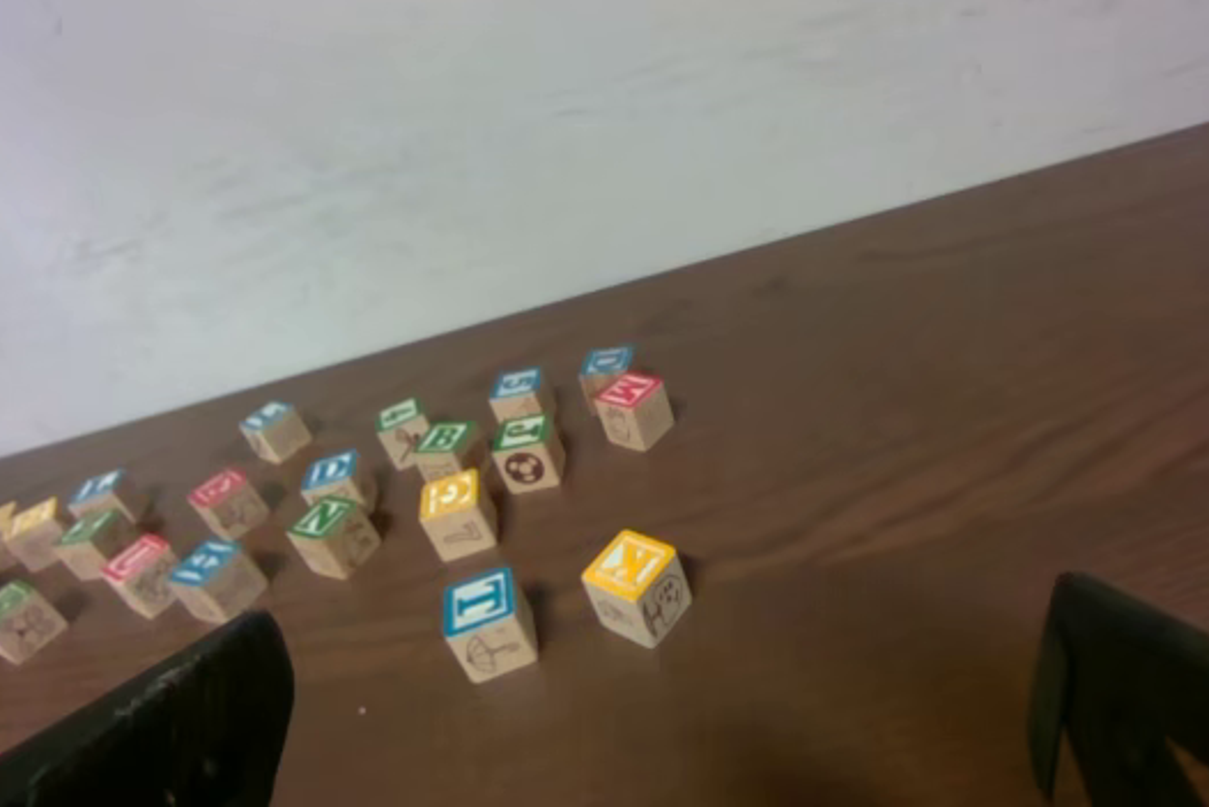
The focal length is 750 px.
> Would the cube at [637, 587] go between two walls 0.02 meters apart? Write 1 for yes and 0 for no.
0
